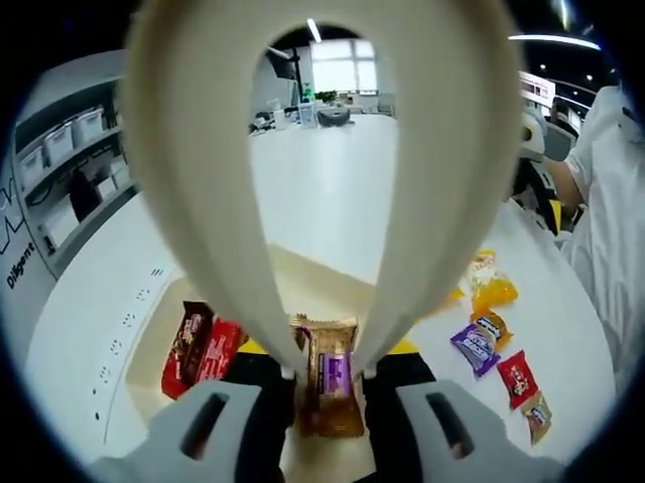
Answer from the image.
- Tell me the distance from the camera to the surface at column 370, row 68. Reply in plain English.
- Maybe 3.434 m.
- how far apart the surface at column 499, row 243 and the surface at column 398, row 367
Reply in plain English.
- ~0.245 m
- Measure how much further back the surface at column 375, row 72 is relative to the surface at column 398, row 367. Reply in plain English.
- Something like 3.423 m.
- How far back from the lens is the surface at column 268, row 97? Reply in plain English.
- About 3.201 m from the camera.
